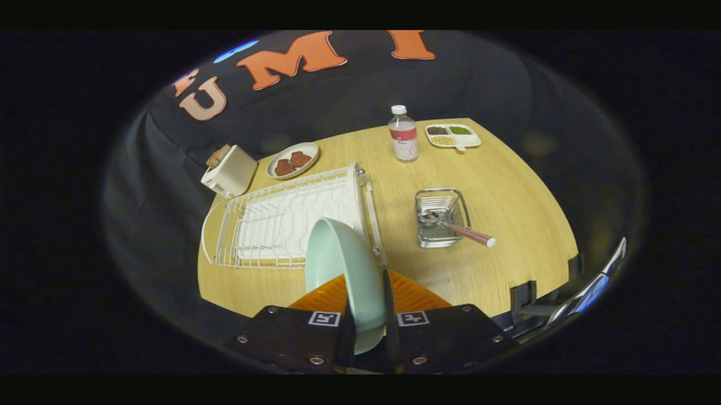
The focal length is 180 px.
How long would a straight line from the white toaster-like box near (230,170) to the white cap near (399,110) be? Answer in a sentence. As the crow flies, the white toaster-like box near (230,170) to the white cap near (399,110) is 0.529 meters.
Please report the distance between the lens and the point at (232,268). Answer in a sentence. Measured from the camera, the point at (232,268) is 0.397 meters away.
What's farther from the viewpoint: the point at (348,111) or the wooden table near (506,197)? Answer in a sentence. In terms of distance to the camera, between the point at (348,111) and the wooden table near (506,197) the larger belongs to the point at (348,111).
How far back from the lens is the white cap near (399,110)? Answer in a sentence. From where the picture was taken, the white cap near (399,110) is about 0.307 meters away.
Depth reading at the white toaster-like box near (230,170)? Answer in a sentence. The white toaster-like box near (230,170) is at a depth of 0.464 meters.
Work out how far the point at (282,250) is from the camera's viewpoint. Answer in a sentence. The camera depth at the point at (282,250) is 0.386 meters.
